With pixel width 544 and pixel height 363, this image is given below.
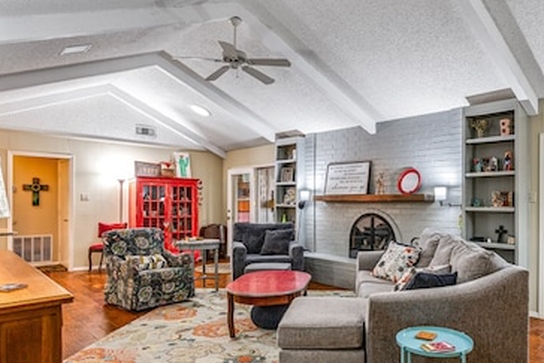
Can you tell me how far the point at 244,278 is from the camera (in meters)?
4.15

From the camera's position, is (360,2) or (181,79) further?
(181,79)

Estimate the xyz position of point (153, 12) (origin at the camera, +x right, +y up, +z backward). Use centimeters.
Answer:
(-96, 142, -373)

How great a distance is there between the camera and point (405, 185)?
17.4ft

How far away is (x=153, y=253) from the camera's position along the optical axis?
5.50 meters

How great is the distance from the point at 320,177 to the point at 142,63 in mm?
2988

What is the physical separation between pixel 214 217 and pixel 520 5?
7.27 metres

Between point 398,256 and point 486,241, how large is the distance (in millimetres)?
1379

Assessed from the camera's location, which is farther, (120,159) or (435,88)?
(120,159)

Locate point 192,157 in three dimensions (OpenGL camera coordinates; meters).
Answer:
(-1.60, 0.48, -9.02)

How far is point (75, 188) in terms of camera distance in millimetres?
7783

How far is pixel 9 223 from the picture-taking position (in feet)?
23.0

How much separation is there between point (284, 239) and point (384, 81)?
2719 millimetres

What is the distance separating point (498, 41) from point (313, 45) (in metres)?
1.96

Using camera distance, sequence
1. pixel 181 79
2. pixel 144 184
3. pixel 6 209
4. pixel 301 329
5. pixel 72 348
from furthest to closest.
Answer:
pixel 144 184 > pixel 181 79 > pixel 72 348 > pixel 301 329 > pixel 6 209

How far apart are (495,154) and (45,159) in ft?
25.6

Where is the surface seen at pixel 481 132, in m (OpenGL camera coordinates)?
(2.54, 0.59, -4.68)

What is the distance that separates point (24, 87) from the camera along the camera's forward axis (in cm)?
486

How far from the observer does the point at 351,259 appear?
5.85 metres

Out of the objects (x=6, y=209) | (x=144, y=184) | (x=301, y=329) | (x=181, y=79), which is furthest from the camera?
(x=144, y=184)

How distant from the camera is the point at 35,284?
2.16m

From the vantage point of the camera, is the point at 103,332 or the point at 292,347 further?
the point at 103,332

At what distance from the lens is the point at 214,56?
5.52m
